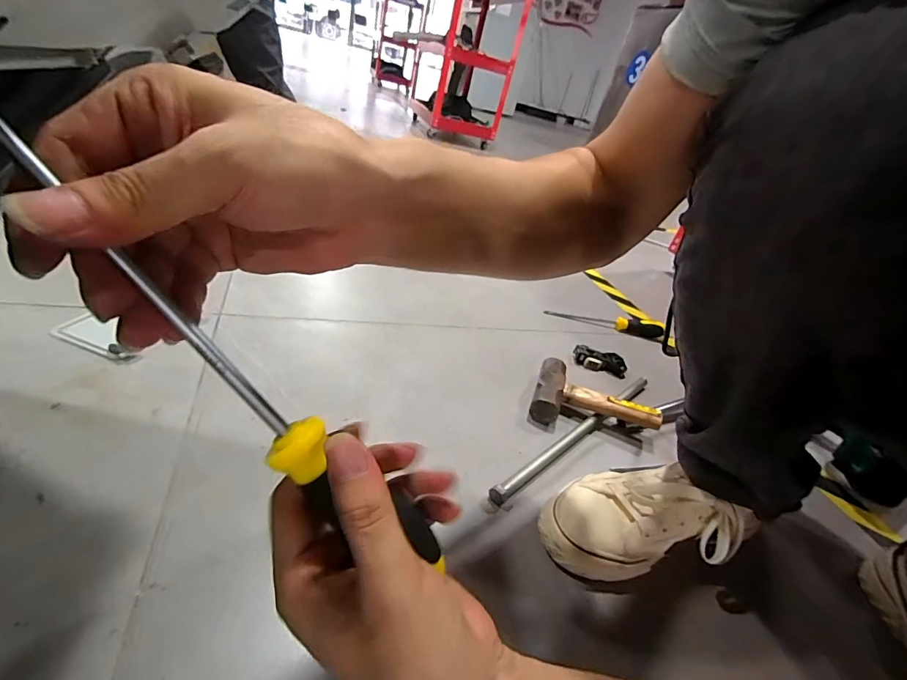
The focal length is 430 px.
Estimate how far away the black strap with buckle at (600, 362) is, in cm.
71.5
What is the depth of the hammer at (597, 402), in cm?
58.3
